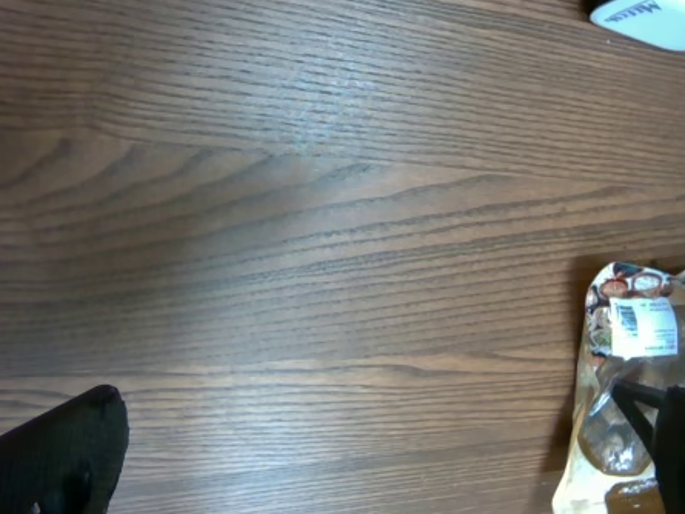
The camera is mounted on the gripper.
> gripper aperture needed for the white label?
about 4.3cm
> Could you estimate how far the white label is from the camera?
about 33.8cm
